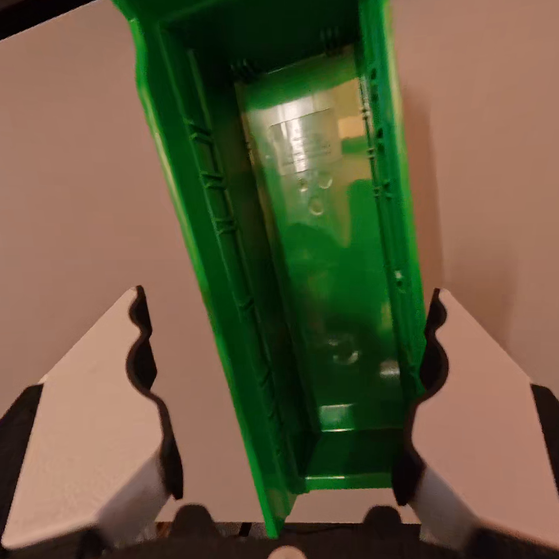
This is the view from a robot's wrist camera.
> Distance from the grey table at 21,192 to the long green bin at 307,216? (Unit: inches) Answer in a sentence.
It comes to 13.3 in.
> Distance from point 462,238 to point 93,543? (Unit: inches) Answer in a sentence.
It comes to 13.2 in.
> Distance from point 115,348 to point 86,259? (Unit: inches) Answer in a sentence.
It comes to 14.1 in.
